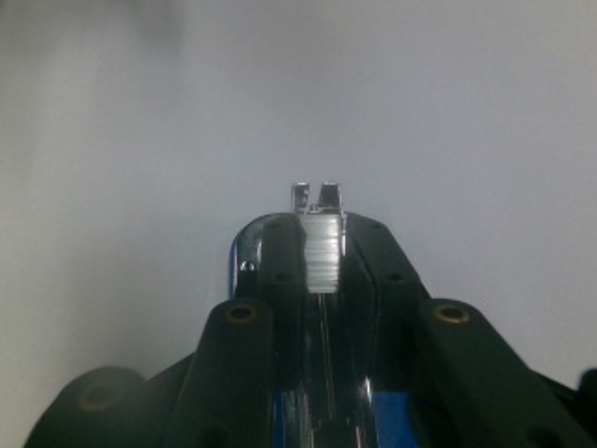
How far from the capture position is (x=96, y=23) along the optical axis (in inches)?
8.71

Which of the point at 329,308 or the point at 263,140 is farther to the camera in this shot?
the point at 263,140

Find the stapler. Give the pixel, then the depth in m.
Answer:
(319, 262), 0.091 m

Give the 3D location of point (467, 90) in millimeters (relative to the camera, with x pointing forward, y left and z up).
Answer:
(203, -84, 66)

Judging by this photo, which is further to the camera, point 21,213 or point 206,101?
point 206,101

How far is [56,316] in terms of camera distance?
0.462 feet

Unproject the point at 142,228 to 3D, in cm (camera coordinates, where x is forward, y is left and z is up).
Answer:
(15.9, 6.2, -0.2)

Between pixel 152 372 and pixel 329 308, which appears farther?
pixel 152 372

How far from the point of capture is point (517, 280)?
0.154 m

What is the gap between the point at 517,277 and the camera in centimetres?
15.5

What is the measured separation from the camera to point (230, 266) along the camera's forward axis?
152 millimetres

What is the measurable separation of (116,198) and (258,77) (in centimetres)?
9.2

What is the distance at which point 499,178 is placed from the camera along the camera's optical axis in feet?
0.581

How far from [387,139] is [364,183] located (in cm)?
2.8

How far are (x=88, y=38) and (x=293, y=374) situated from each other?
0.220m

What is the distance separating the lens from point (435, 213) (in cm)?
16.7

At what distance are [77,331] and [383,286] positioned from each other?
0.380 ft

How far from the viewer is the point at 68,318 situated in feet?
0.461
